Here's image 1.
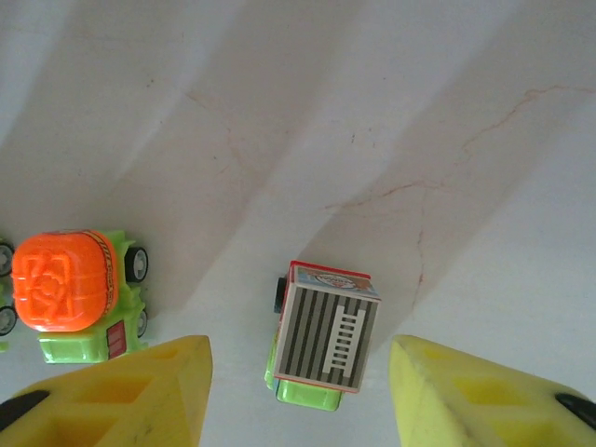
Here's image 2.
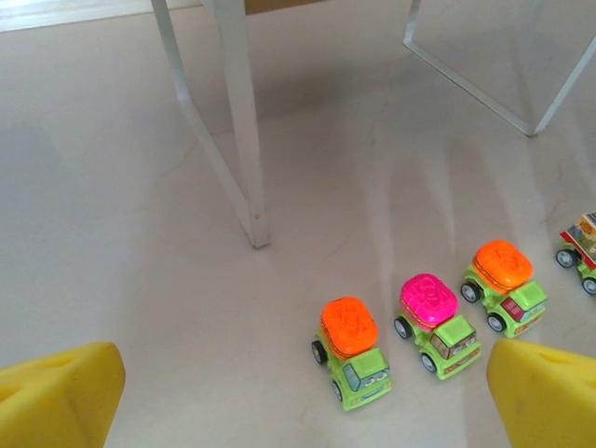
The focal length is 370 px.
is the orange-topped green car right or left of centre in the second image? right
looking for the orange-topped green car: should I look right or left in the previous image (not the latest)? left
